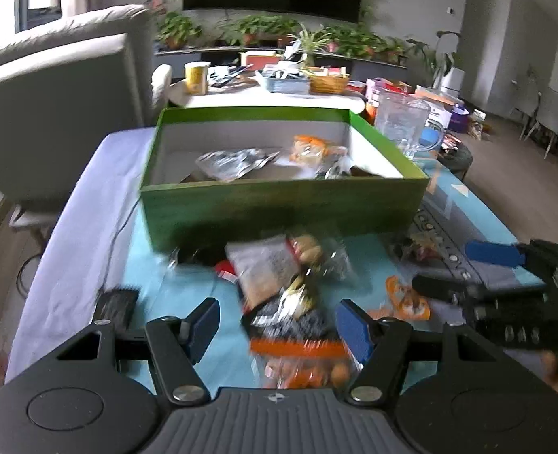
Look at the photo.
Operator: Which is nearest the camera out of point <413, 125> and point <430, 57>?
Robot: point <413, 125>
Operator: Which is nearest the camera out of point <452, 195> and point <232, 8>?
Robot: point <452, 195>
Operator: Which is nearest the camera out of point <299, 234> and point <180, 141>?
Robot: point <299, 234>
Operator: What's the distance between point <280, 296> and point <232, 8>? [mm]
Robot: 2664
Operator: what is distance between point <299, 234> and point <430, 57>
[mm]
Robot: 3340
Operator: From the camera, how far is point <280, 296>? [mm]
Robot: 205
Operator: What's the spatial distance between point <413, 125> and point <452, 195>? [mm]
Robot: 122
